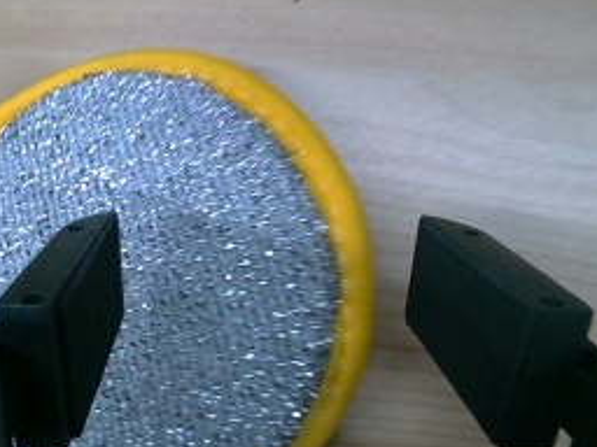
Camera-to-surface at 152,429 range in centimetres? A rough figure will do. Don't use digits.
twelve centimetres

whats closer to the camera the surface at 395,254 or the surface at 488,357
the surface at 488,357

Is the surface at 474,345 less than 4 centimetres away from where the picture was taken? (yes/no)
no

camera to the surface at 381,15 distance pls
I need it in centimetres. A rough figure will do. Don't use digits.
fifteen centimetres

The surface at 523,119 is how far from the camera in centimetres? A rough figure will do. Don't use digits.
thirteen centimetres

